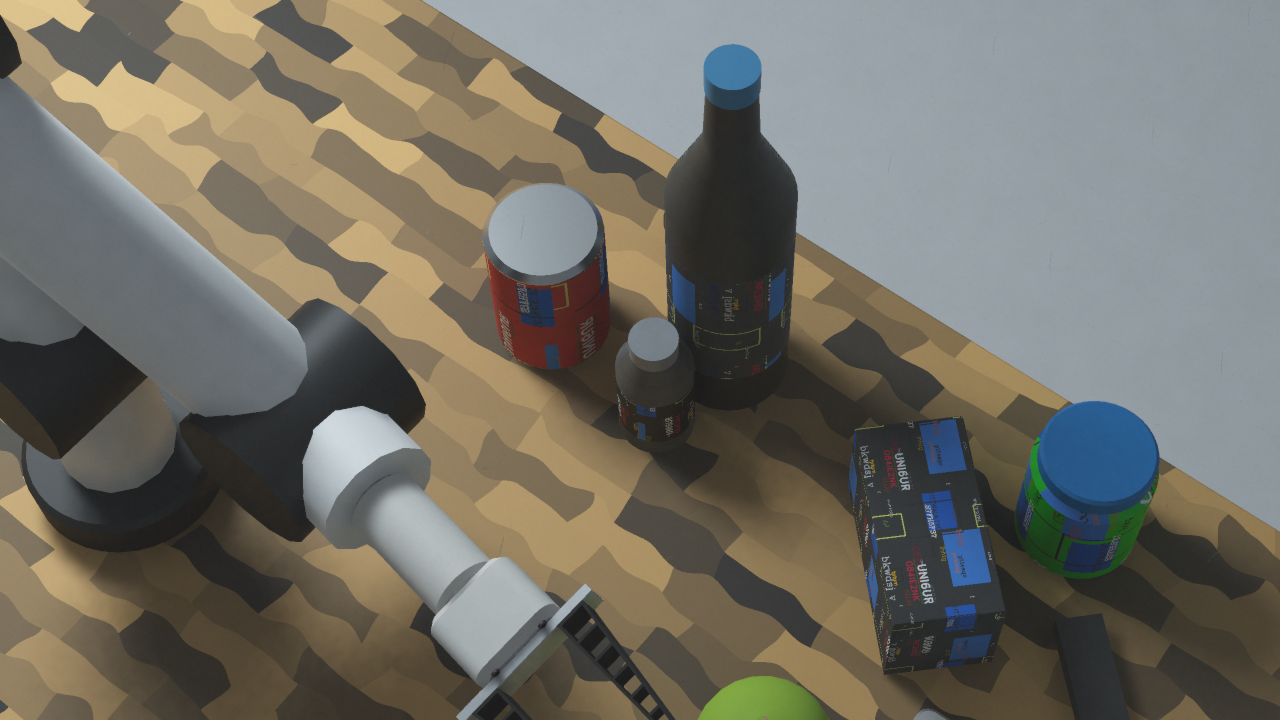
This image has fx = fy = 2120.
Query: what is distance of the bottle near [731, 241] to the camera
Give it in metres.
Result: 1.18m
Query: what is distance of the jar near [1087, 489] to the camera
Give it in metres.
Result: 1.19m
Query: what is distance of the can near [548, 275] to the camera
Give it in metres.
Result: 1.26m
